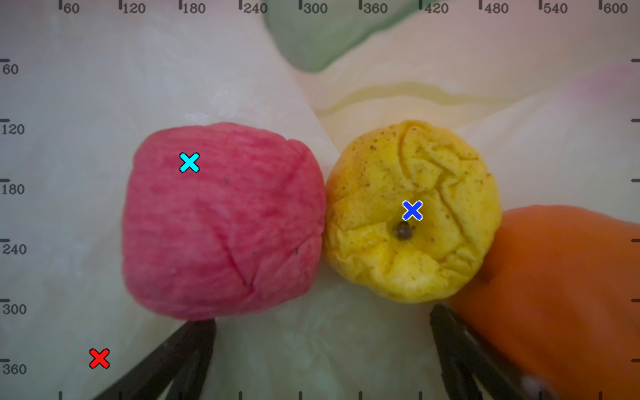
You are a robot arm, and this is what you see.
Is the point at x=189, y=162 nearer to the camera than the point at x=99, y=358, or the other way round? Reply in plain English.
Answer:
Looks like the point at x=189, y=162.
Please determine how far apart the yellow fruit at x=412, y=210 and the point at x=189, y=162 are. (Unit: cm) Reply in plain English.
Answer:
Just about 7cm.
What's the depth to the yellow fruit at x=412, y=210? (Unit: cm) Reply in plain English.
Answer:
The yellow fruit at x=412, y=210 sits about 8cm away.
